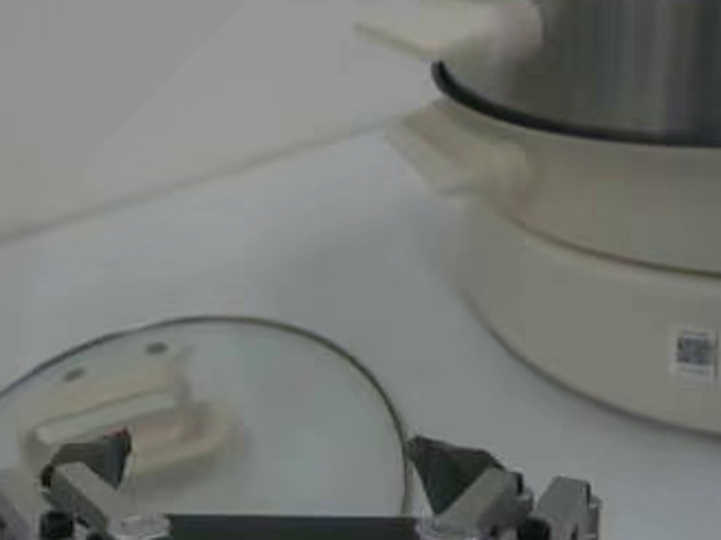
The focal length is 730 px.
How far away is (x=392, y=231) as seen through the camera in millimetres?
544

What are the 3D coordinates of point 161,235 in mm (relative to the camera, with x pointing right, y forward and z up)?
(-168, 591, 29)

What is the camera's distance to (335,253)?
53.0 cm

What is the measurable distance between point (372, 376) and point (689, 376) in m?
0.16

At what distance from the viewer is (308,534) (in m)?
0.16

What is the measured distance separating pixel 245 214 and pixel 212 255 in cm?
6.4

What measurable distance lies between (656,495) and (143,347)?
29.4 centimetres

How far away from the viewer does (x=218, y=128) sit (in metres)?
0.66

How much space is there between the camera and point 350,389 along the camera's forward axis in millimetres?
409

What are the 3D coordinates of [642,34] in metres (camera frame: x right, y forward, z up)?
(0.093, 0.257, 0.079)

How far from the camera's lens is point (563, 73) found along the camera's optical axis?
0.28m

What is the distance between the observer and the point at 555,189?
1.048 feet

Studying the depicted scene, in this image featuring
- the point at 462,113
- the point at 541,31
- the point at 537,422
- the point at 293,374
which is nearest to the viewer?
the point at 541,31

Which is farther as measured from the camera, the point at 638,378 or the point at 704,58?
the point at 638,378

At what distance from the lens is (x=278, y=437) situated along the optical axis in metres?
0.39

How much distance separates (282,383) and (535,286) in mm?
151

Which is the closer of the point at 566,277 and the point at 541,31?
the point at 541,31

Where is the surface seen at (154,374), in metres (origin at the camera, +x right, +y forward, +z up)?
(-0.098, 0.335, -0.050)

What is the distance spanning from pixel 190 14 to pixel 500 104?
0.38 m

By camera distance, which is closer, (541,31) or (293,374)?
(541,31)

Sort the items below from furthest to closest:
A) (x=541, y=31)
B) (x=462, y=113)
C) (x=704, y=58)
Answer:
1. (x=462, y=113)
2. (x=541, y=31)
3. (x=704, y=58)

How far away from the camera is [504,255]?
0.38 metres

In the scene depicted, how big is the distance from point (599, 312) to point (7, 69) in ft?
1.66
